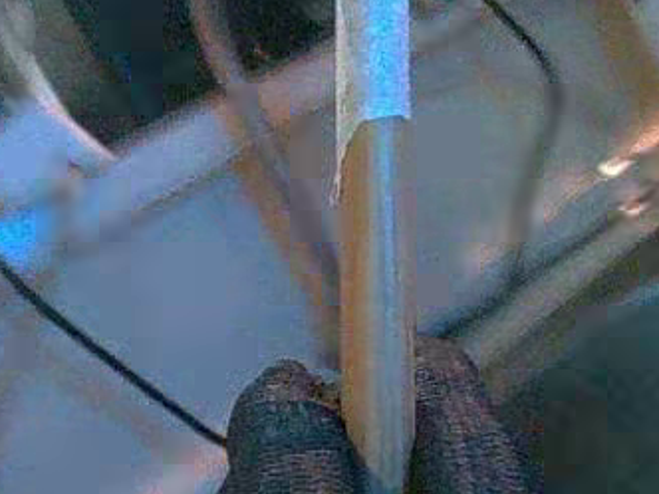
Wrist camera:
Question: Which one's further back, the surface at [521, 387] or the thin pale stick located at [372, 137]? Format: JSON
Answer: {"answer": "surface at [521, 387]"}

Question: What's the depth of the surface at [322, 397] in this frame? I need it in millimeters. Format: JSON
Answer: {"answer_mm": 82}

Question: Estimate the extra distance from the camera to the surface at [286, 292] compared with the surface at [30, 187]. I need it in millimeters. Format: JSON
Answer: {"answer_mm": 96}

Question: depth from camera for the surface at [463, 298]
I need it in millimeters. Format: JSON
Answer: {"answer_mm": 608}

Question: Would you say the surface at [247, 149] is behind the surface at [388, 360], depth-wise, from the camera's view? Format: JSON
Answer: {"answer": true}

